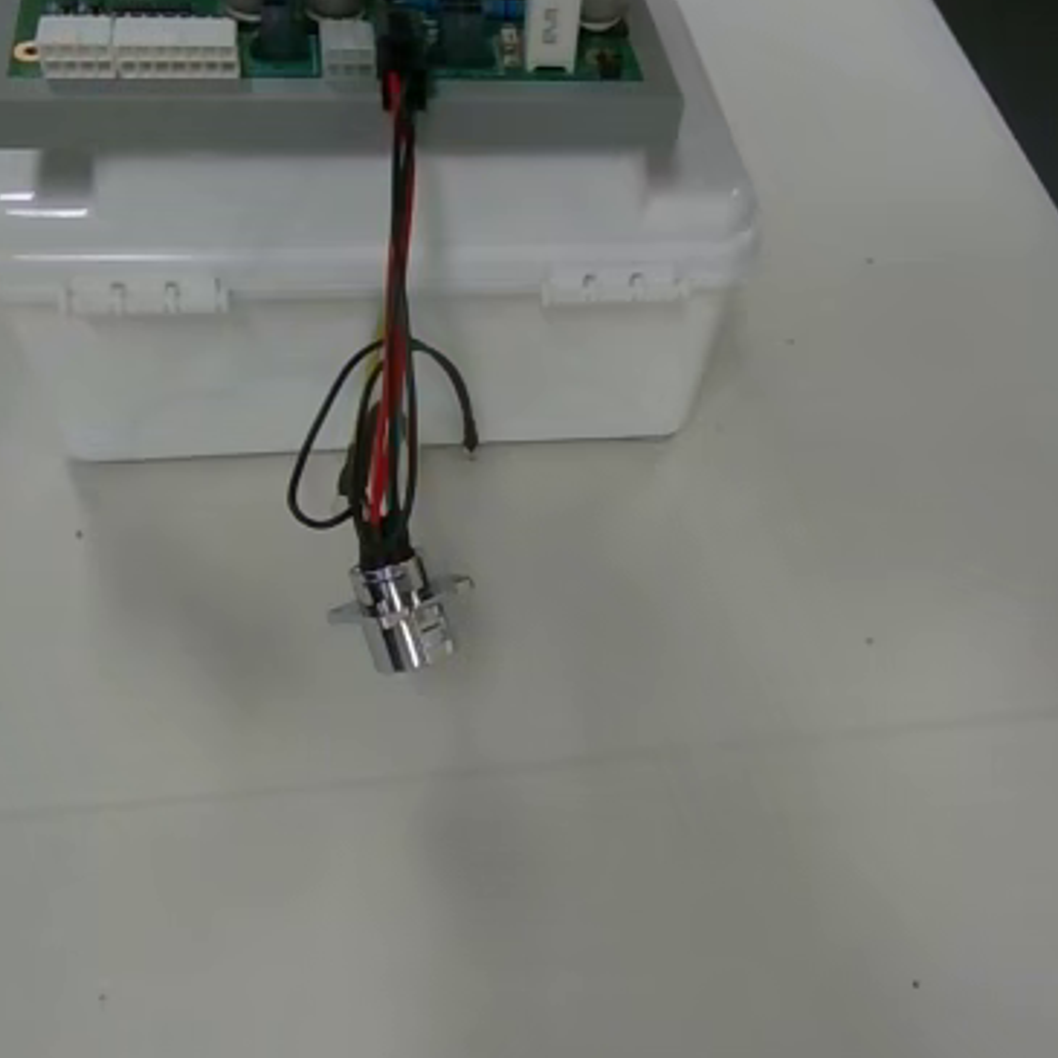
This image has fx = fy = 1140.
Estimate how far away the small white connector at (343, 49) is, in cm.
31.1
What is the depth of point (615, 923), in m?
0.350
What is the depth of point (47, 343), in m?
0.362
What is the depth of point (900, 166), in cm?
59.7
